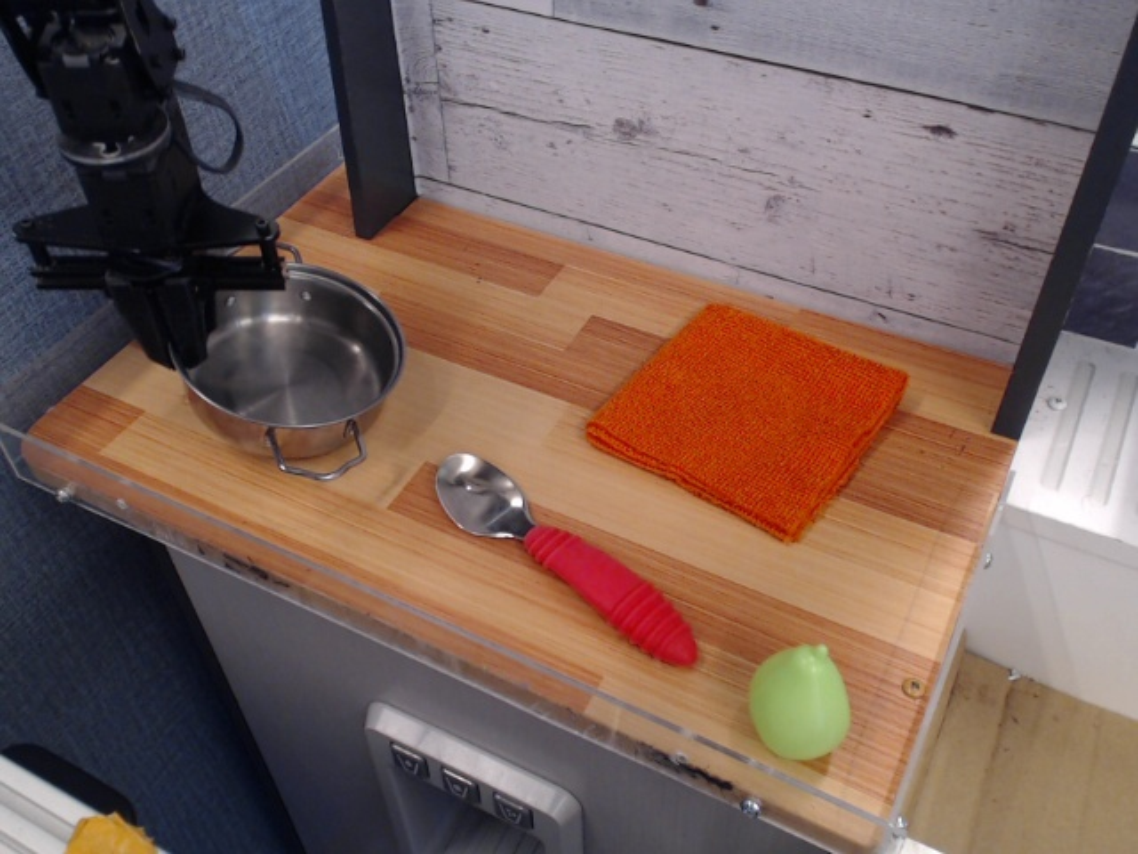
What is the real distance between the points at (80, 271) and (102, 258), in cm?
1.2
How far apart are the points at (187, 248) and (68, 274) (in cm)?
5.7
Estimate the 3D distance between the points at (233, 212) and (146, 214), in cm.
3.7
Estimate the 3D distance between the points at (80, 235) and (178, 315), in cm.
4.8
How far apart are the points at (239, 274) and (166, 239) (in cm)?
3.3
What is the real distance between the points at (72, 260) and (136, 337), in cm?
3.9
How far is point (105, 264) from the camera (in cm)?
43.6
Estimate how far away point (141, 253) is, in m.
0.422
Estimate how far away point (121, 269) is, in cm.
43.5
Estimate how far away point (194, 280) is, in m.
0.434
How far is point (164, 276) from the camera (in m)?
0.443
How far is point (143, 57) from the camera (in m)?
0.367
